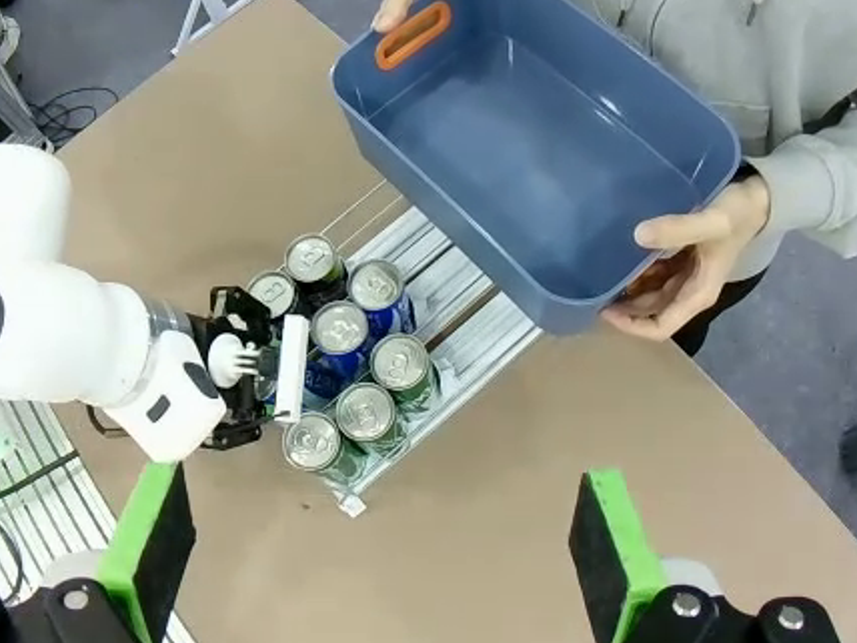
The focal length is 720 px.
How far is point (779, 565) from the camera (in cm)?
61.8
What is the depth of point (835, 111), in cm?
52.0
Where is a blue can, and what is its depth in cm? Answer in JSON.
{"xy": [377, 289], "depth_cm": 65.8}
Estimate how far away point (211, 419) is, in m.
0.477
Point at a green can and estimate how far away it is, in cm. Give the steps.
Position in the image: (403, 369)
Edges: (386, 390), (429, 354)
Apparent size = sqrt((429 - 386)^2 + (390 - 354)^2) = 56 px
Real size ≈ 4.9 cm
Depth = focal length * real size / apparent size = 720 * 4.9 / 56 = 63.0 cm
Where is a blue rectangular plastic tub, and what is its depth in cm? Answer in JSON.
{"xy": [515, 119], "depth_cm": 62.1}
